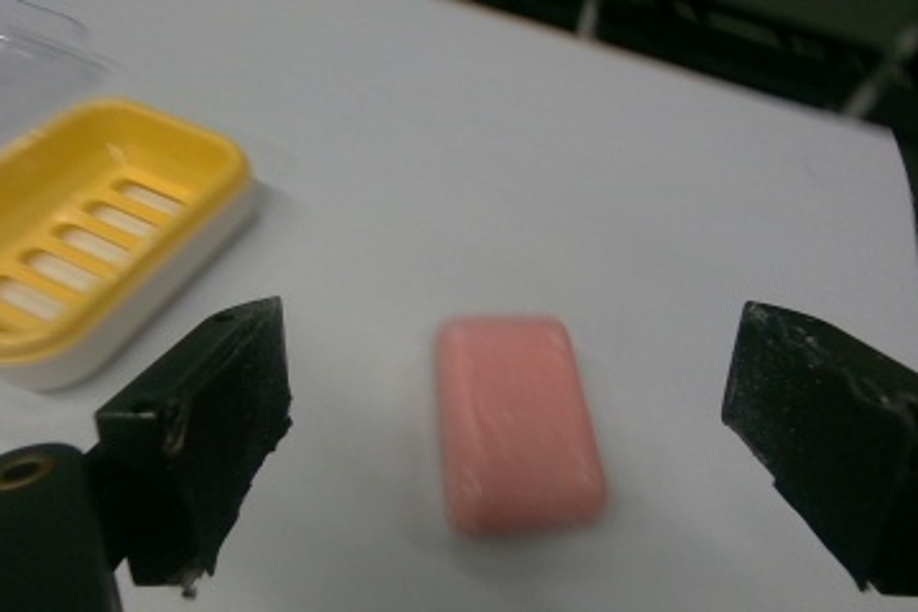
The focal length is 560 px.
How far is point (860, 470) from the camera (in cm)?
6.7
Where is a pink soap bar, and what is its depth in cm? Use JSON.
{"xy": [524, 478], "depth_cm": 17.5}
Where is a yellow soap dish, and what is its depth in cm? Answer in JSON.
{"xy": [75, 228], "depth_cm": 24.4}
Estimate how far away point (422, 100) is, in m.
0.348
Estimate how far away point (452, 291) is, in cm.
25.7
